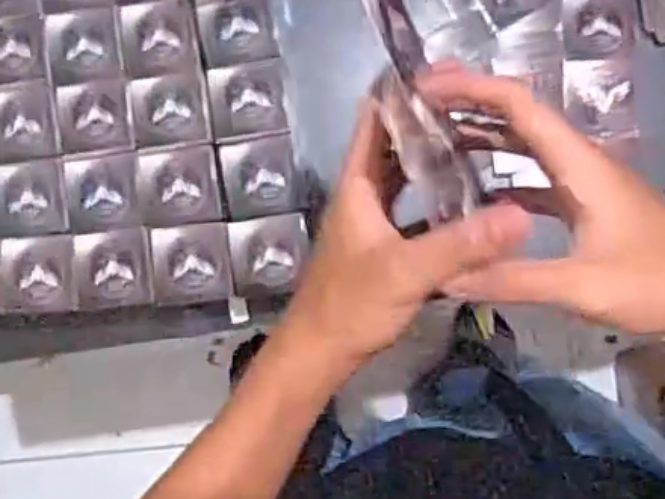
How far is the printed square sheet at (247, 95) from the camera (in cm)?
68.3
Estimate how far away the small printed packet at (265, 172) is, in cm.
67.5
